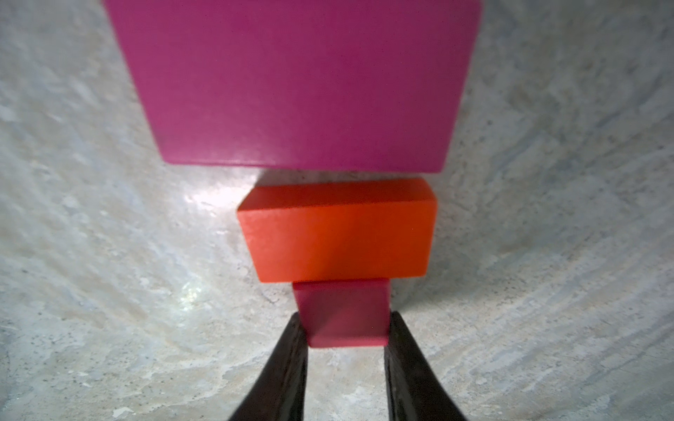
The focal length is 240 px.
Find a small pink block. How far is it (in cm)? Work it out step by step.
Pixel: (341, 306)
Edge pixels: (300, 316), (390, 312)
Apparent size = sqrt((390 - 300)**2 + (316 - 312)**2) = 90 px
True size ~ 3.1 cm
Distance from the camera = focal length * true size / apparent size = 240 * 3.1 / 90 = 8.3 cm
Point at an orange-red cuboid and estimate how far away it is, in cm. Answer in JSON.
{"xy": [339, 236], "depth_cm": 6.7}
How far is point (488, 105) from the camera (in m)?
0.062
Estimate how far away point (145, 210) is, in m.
0.074
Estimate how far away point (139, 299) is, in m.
0.093
